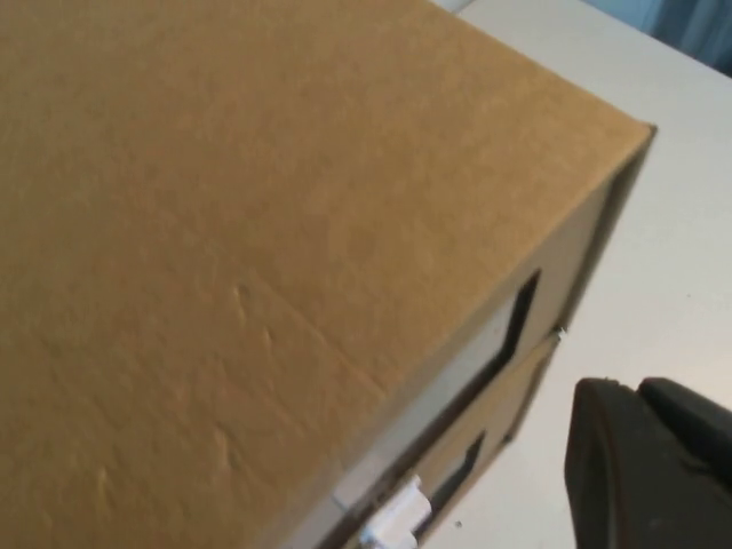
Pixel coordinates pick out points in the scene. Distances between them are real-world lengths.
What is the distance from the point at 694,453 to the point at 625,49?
2.218 ft

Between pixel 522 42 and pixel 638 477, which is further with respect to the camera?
pixel 522 42

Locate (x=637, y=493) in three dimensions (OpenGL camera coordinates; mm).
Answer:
(32, -24, -81)

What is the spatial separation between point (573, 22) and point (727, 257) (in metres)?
0.298

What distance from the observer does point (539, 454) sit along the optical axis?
46.0 centimetres

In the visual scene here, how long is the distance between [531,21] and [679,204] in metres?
0.254

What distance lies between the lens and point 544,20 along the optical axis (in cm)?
70.6

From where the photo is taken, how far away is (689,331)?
51.1cm

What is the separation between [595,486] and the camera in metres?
0.101

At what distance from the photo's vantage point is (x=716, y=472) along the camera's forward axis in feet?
0.288

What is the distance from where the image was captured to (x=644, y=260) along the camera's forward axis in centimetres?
54.6

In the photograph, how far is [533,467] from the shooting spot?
0.455 m

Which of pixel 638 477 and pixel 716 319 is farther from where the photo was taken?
pixel 716 319

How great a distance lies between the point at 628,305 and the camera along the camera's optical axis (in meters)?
0.523

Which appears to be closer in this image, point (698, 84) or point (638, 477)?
point (638, 477)

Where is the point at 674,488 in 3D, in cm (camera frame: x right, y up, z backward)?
(3.7, -2.4, -8.1)

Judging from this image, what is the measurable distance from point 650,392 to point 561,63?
0.626 meters

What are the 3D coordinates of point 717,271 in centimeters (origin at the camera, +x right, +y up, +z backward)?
(27.7, 0.9, -54.0)

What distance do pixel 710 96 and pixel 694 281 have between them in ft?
0.709

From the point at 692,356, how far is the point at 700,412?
444 mm

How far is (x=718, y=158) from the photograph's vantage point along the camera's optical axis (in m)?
0.605
